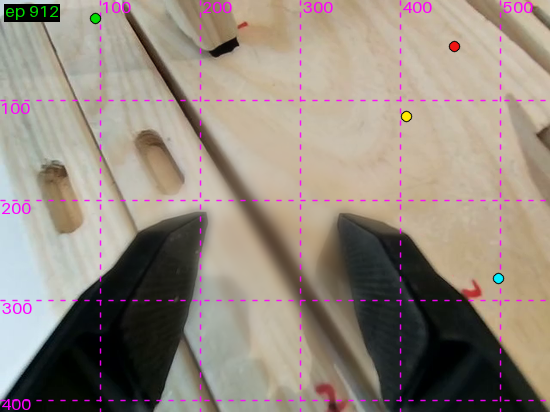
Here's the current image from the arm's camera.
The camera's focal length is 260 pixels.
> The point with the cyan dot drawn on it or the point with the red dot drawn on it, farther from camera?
the point with the red dot drawn on it
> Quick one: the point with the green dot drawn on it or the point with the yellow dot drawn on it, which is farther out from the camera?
the point with the green dot drawn on it
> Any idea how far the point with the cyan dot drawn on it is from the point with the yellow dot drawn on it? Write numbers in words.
seventy-nine millimetres
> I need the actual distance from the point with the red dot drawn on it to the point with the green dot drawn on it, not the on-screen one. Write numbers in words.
two hundred five millimetres
